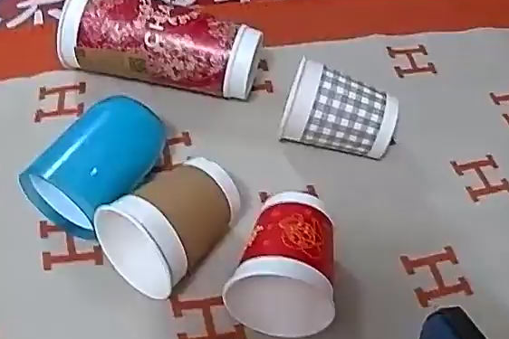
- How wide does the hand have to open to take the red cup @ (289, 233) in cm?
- It's about 6 cm across.
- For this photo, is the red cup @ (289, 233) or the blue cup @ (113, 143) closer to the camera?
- Going with the red cup.
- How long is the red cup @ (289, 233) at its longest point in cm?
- Maybe 10 cm.
